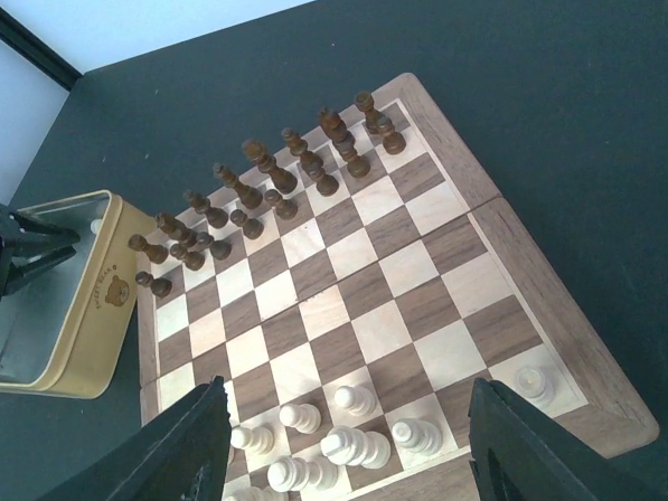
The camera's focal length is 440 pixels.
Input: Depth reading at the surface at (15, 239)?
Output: 0.375 m.
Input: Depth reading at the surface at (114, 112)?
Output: 0.605 m.
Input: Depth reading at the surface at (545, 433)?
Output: 0.066 m.
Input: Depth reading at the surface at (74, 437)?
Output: 0.369 m.
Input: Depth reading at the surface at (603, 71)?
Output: 0.294 m.
